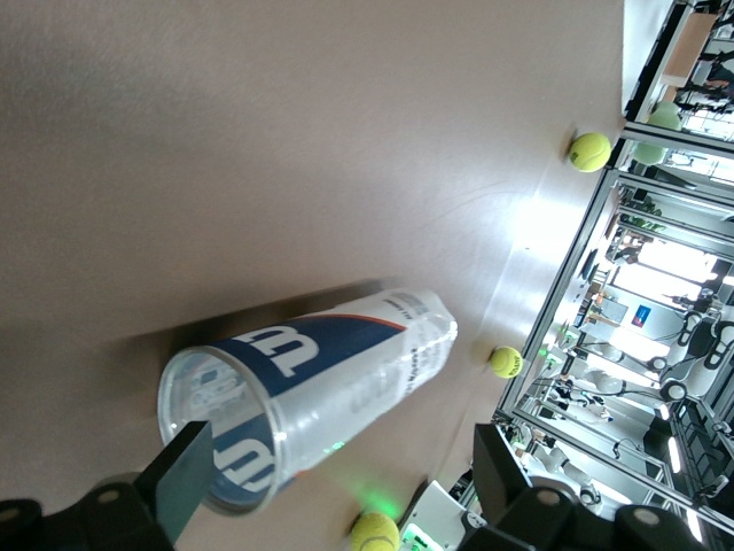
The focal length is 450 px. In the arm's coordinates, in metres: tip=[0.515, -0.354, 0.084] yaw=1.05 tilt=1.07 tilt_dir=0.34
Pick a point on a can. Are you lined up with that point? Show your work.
Can: pixel (283, 390)
Spot straight below the gripper: (262, 394)
Offset right in the image ≈ 0.009 m
Offset up in the image ≈ -0.005 m
Image right, in the arm's axes = (cos(yaw), sin(yaw)) = (cos(1.05), sin(1.05)) = (0.498, 0.867)
Image up, in the arm's axes = (-sin(yaw), cos(yaw)) = (-0.867, 0.498)
Move = offset right × image right + offset up × image up = 0.009 × (0.498, 0.867) + (-0.005) × (-0.867, 0.498) = (0.009, 0.005) m
Target = tip + move = (0.515, -0.354) + (0.009, 0.005) = (0.524, -0.349) m
Length of the move = √(0.009² + 0.005²) = 0.010 m
Lined up (within 0.02 m)? 0.010 < 0.02, so yes
